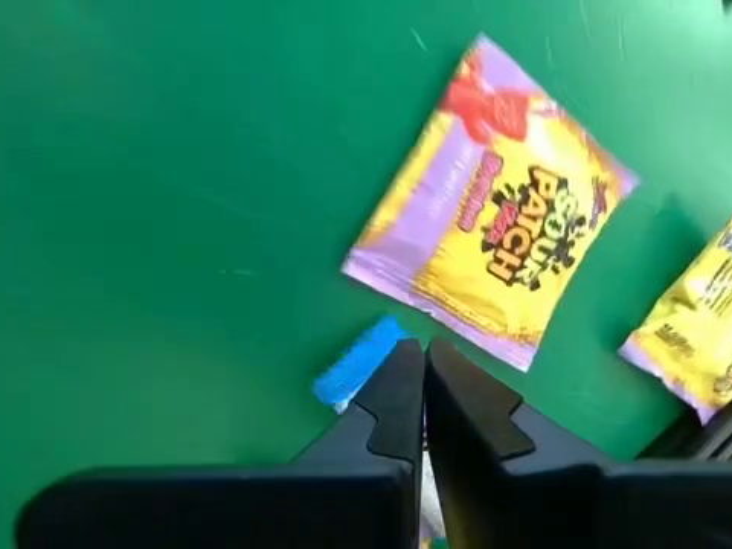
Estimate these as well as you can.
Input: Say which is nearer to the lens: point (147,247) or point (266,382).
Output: Point (147,247).
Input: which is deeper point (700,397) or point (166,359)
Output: Farther: point (700,397)
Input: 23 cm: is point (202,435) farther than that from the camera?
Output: No.
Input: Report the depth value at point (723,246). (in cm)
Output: 19.0 cm, roughly.
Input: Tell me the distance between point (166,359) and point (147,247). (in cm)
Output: My estimate is 3.2 cm.
